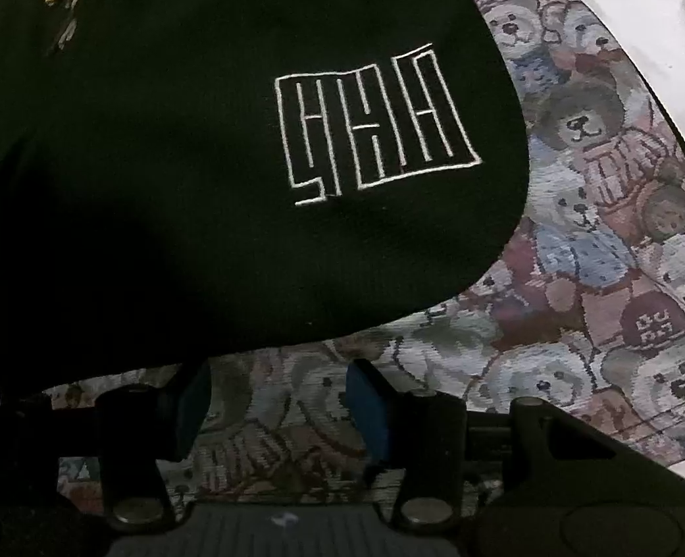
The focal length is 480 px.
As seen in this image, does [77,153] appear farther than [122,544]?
Yes

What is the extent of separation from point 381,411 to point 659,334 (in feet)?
0.408

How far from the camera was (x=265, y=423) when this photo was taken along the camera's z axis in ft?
0.583

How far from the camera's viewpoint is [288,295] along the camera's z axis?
192mm

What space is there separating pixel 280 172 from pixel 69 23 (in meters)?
0.221

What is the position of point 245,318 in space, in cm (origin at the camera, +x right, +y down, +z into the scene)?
(-3.8, 1.6, 19.2)

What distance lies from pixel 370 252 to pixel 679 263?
0.126 meters

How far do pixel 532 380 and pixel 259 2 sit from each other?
23.6 cm

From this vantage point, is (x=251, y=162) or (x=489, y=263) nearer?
(x=489, y=263)

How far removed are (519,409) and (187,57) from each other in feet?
0.793

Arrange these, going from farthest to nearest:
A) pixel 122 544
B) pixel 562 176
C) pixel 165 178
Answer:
1. pixel 165 178
2. pixel 562 176
3. pixel 122 544

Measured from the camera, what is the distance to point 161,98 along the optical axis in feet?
0.766

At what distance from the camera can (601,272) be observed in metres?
0.166

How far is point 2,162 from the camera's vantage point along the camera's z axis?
0.232 metres

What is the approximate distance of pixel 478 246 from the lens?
181mm

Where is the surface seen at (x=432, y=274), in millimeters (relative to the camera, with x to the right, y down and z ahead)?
(34, -1, 183)

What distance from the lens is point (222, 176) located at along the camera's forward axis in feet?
0.696

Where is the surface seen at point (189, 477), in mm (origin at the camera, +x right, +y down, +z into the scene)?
(-59, 80, 177)

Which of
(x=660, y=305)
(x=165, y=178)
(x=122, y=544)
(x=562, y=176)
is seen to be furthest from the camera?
(x=165, y=178)

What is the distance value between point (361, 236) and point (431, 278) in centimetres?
3.3

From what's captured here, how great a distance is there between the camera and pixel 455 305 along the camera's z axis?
17.8 centimetres

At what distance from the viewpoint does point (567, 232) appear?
174 millimetres

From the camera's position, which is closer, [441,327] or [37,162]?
[441,327]
